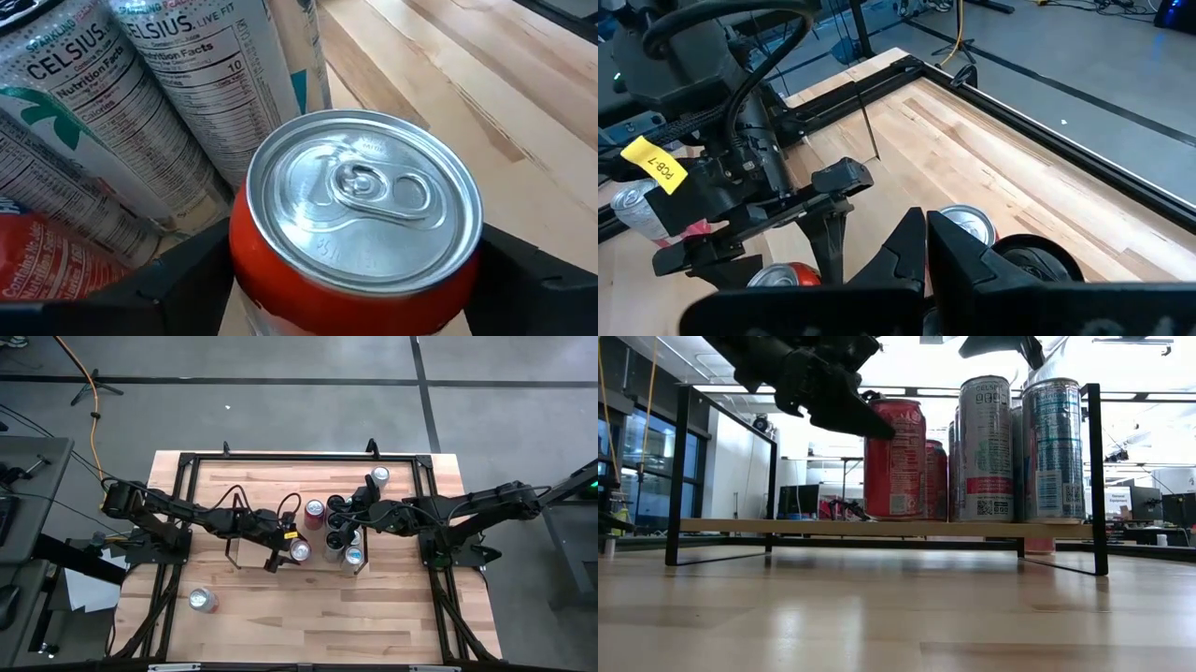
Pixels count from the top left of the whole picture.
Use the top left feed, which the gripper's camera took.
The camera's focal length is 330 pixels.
**Question:** Could you figure out which of pixel column 208, row 54 and the red can at pixel column 364, row 202 is farther away? Answer in a sentence.
**Answer:** Measured from the camera, the farther of pixel column 208, row 54 and the red can at pixel column 364, row 202 is pixel column 208, row 54.

**Question:** Estimate depth: pixel column 328, row 215. Answer in a sentence.
**Answer:** In this image, the depth of pixel column 328, row 215 is roughly 0.075m.

**Question:** Determine whether pixel column 242, row 50 or pixel column 515, row 126 is closer to the camera. Answer in a sentence.
**Answer:** The nearer to the camera, of pixel column 242, row 50 and pixel column 515, row 126, is pixel column 242, row 50.

**Question:** Pixel column 211, row 275 further away than pixel column 278, row 99?
**Answer:** No

**Question:** what is distance of pixel column 15, row 217 to the camera
Answer in a sentence.
**Answer:** In camera coordinates, pixel column 15, row 217 has a depth of 0.117m.

**Question:** Estimate the real-world distance between the red can at pixel column 364, row 202 and pixel column 208, row 54. Answer in a sentence.
**Answer:** Pixel column 208, row 54 lies at a distance from the red can at pixel column 364, row 202 of about 0.081m.

**Question:** Find the distance between pixel column 15, row 217 and pixel column 278, row 99. Answer in a sentence.
**Answer:** The direct distance between pixel column 15, row 217 and pixel column 278, row 99 works out to 0.109m.

**Question:** What is the Euclidean distance between pixel column 515, row 126 and pixel column 328, row 215? Tell me briefly.
**Answer:** Straight-line distance, pixel column 515, row 126 to pixel column 328, row 215: 0.275m.

